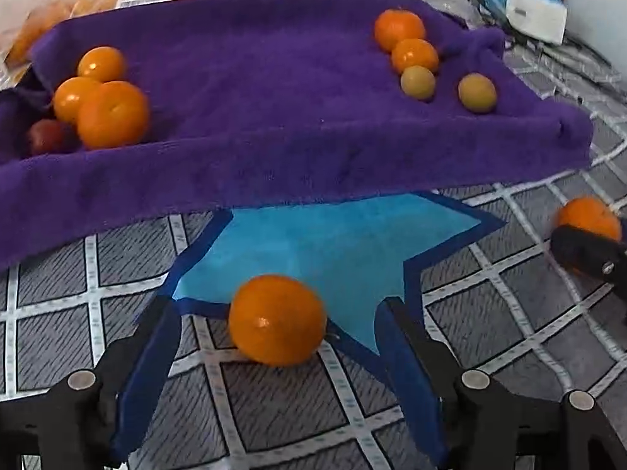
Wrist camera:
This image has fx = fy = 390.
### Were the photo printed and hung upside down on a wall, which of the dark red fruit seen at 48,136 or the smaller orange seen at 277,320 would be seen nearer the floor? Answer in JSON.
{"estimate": "the dark red fruit"}

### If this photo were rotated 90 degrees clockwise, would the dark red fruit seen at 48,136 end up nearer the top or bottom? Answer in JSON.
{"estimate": "top"}

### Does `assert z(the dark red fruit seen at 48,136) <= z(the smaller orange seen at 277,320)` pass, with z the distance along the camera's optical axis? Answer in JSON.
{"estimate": "no"}

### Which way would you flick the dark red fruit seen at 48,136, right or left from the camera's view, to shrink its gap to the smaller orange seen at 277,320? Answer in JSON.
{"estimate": "right"}

